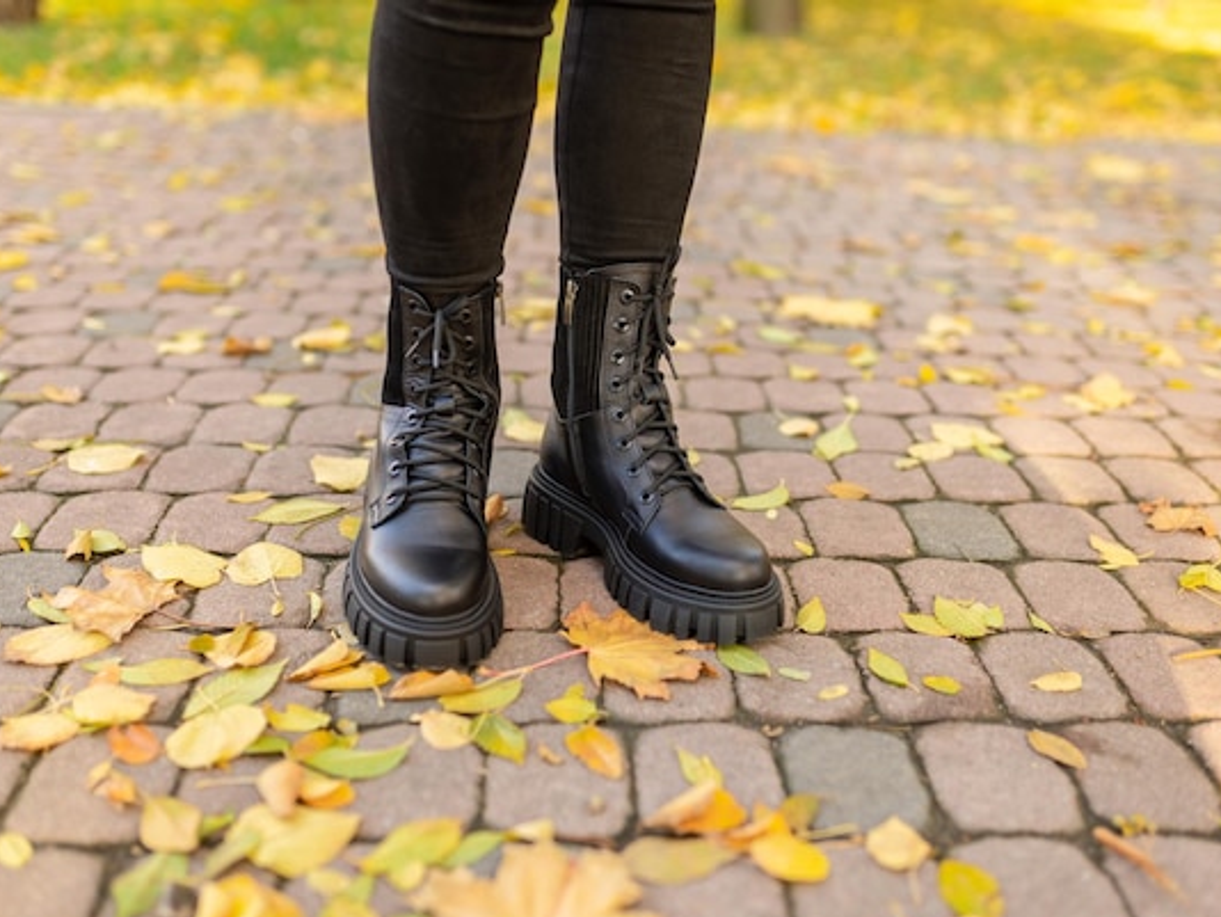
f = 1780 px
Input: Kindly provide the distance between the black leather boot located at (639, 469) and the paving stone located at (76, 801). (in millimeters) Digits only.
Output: 431
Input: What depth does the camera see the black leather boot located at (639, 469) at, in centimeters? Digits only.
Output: 124
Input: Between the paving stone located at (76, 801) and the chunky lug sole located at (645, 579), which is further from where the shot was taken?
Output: chunky lug sole
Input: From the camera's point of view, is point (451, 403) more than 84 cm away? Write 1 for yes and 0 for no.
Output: 1
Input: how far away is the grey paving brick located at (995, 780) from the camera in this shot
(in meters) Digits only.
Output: 1.09
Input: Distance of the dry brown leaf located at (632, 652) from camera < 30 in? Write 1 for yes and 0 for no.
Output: 0
